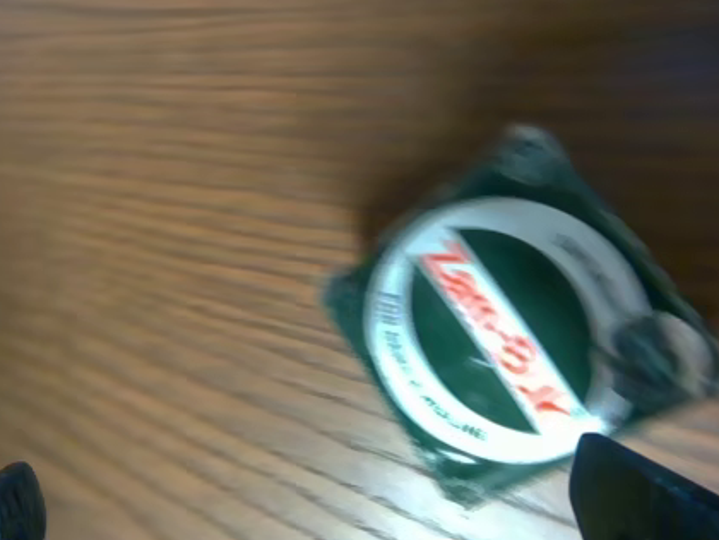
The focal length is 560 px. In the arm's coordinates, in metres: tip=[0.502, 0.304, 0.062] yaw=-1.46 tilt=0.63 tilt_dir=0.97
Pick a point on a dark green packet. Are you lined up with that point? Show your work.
Dark green packet: at (526, 333)
Spot straight below the gripper: (411, 416)
Error right in the image ≈ 0.032 m
Error up in the image ≈ 0.027 m
Image right, in the arm's axes = (cos(yaw), sin(yaw)) = (cos(-1.46), sin(-1.46)) = (0.111, -0.994)
Image up, in the arm's axes = (-sin(yaw), cos(yaw)) = (0.994, 0.111)
Move = error right × image right + error up × image up = 0.032 × (0.111, -0.994) + 0.027 × (0.994, 0.111) = (0.030, -0.029) m
Goal = tip + move = (0.502, 0.304) + (0.030, -0.029) = (0.532, 0.275) m
Length of the move = √(0.030² + (-0.029)²) = 0.042 m
Lined up (within 0.02 m)? 0.042 ≥ 0.02, so no
